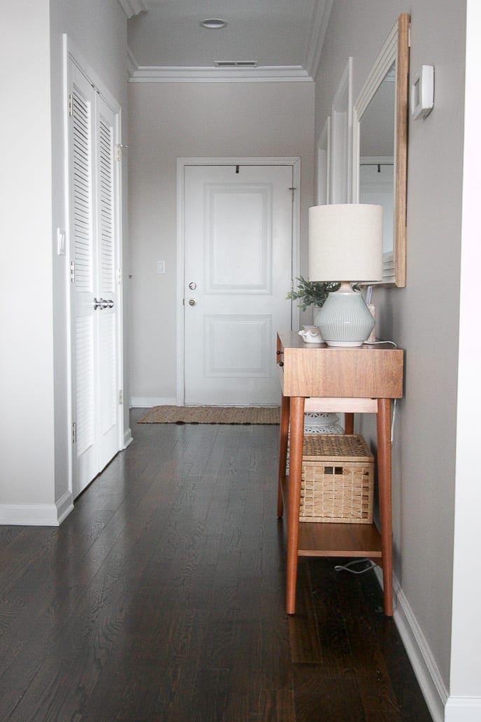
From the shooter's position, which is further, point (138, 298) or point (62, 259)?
point (138, 298)

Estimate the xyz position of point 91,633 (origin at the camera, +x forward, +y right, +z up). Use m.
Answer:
(2.12, -0.42, -0.78)

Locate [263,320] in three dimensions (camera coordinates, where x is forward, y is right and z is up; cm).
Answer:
(633, 20, 34)

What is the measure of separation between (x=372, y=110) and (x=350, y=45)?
3.37ft

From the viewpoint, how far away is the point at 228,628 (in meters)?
2.17

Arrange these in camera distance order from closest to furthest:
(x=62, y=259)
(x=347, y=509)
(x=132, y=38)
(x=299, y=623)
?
(x=299, y=623)
(x=347, y=509)
(x=62, y=259)
(x=132, y=38)

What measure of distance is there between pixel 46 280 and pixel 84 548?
1102 mm

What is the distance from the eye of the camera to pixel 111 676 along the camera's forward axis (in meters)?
1.87

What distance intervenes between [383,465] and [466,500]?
0.69m

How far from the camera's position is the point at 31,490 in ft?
10.4

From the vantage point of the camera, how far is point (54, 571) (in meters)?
2.60

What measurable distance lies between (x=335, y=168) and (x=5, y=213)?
2116 millimetres

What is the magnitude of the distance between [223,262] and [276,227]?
54 centimetres

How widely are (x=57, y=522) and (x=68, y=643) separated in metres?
1.14

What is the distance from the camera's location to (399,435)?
2.37m

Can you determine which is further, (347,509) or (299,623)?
(347,509)

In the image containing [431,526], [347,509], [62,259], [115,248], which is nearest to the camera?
[431,526]

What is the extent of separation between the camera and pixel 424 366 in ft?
6.57

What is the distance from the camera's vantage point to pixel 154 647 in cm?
204

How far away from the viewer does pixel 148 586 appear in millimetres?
2478

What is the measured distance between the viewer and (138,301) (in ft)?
21.0

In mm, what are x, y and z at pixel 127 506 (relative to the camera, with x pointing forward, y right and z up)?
(3422, -520, -671)

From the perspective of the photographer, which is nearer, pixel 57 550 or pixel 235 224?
pixel 57 550
